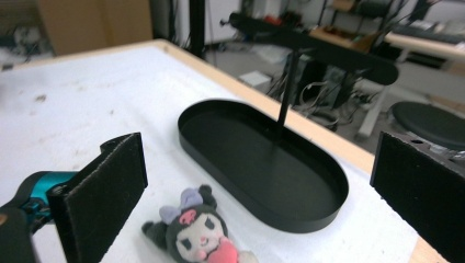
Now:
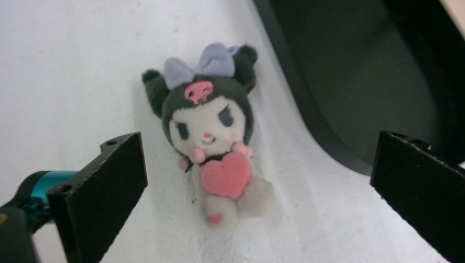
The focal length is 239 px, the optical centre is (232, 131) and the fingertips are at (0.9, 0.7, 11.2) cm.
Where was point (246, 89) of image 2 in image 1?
[213, 207]
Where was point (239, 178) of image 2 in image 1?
[232, 254]
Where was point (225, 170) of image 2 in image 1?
[222, 252]
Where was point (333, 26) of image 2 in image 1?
[246, 158]
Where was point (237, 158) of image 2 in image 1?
[225, 244]
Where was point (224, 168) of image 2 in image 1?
[221, 251]
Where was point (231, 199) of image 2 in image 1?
out of view
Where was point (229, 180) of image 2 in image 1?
[227, 256]
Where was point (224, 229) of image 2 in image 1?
out of view
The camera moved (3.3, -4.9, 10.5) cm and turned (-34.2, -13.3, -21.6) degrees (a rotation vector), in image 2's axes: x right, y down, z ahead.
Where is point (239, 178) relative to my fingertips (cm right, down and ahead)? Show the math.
In image 1: (232, 254)
Lens distortion: small
With the camera's turn undone = (232, 254) rotated by (34.2, 13.3, 21.6) degrees = (270, 107)
Shift in y = 107 - 178 = -71 px
Pixels from centre = 107 - 131 = -24 px
Depth = (focal length * move down - pixels from centre * move ahead) / shift = (239 * (-4.9) - (-24) * 10.5) / (-71) = (-1171.1 - (-252)) / (-71) = -919.1 / (-71) = 12.9 cm
Right of the camera = (x - centre x) * depth / focal length = (239 - 232) * 12.9 / 239 = 0.4 cm
Down from the camera = (y - centre y) * depth / focal length = (178 - 131) * 12.9 / 239 = 2.5 cm
From the fingertips = (right, down, depth) - fingertips = (0.4, 2.5, 12.9) - (0.9, 0.7, 11.2) = (-0.5, 1.8, 1.7) cm
Between the fingers? no
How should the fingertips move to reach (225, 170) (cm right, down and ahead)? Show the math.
In image 1: (222, 252)
Lens distortion: small
With the camera's turn undone = (222, 252) rotated by (34.2, 13.3, 21.6) degrees = (262, 102)
Shift in y = 102 - 170 = -68 px
Pixels from centre = 102 - 131 = -29 px
Depth = (focal length * move down - pixels from centre * move ahead) / shift = (239 * (-4.9) - (-29) * 10.5) / (-68) = (-1171.1 - (-304.5)) / (-68) = -866.6 / (-68) = 12.7 cm
Right of the camera = (x - centre x) * depth / focal length = (225 - 232) * 12.7 / 239 = -0.4 cm
Down from the camera = (y - centre y) * depth / focal length = (170 - 131) * 12.7 / 239 = 2.1 cm
From the fingertips = (right, down, depth) - fingertips = (-0.4, 2.1, 12.7) - (0.9, 0.7, 11.2) = (-1.3, 1.4, 1.5) cm
Between the fingers? no
